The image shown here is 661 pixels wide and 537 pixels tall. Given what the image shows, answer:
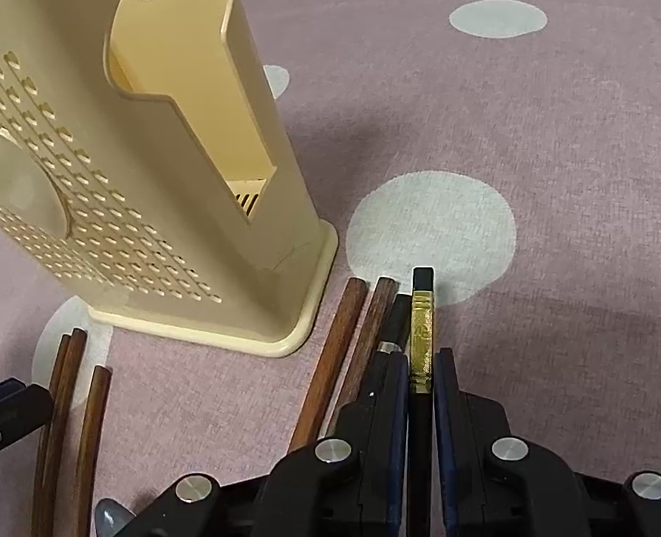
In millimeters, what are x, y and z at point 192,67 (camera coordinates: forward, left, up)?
(129, 46, 62)

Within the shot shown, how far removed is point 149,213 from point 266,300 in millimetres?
54

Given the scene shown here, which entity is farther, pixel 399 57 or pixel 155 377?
pixel 399 57

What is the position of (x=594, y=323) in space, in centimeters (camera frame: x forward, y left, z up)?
(13.2, -8.7, -1.9)

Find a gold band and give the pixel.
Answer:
(421, 317)

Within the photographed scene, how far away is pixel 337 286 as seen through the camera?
178mm

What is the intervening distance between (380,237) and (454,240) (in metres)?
0.030

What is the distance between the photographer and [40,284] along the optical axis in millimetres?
256

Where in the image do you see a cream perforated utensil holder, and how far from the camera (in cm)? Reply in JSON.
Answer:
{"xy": [91, 156], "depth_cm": 9.1}

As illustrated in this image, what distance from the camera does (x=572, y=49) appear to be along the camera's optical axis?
22.4 centimetres

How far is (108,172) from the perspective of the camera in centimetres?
9.6

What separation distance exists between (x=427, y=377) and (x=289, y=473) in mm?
58

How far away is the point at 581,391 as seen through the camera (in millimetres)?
122

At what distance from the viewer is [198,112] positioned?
0.143 m

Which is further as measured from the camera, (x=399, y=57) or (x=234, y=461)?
(x=399, y=57)

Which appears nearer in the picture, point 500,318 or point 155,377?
point 500,318

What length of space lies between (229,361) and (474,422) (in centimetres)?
11.5

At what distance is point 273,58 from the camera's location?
0.323 m

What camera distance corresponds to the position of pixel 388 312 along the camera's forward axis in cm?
15.7
